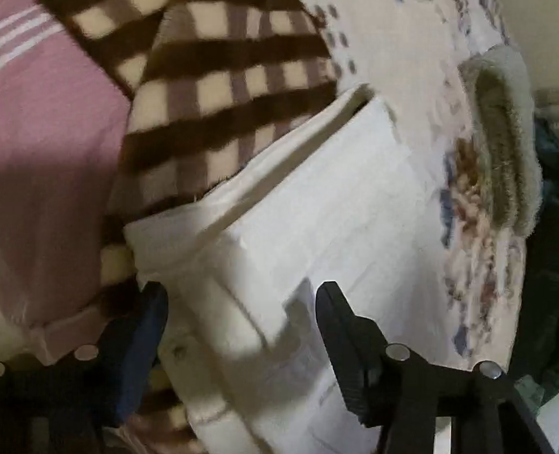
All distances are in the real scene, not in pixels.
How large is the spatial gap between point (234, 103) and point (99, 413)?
137mm

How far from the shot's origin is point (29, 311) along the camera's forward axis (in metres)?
0.125

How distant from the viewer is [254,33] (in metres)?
0.150

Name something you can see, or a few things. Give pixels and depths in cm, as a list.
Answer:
- pants [292,213]: 13.8 cm
- pink striped sheet [12,105]: 10.9 cm

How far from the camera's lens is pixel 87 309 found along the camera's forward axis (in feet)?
0.462

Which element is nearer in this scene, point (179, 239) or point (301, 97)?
point (179, 239)

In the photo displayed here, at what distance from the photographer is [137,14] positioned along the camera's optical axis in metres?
0.121

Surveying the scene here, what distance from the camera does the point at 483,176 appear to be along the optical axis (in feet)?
1.394

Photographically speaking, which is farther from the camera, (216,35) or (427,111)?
(427,111)

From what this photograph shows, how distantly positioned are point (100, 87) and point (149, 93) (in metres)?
0.027

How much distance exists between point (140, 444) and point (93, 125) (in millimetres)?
189

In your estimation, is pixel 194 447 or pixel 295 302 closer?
pixel 295 302

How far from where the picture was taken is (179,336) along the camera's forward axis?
13.1 cm

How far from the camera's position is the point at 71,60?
11.3cm

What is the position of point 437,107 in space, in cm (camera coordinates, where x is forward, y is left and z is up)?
(30.9, -17.5, 12.3)

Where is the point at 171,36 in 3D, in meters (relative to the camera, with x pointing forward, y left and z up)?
(0.116, 0.044, 0.081)

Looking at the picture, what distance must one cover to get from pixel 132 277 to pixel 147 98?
0.271ft

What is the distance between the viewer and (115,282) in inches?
5.57
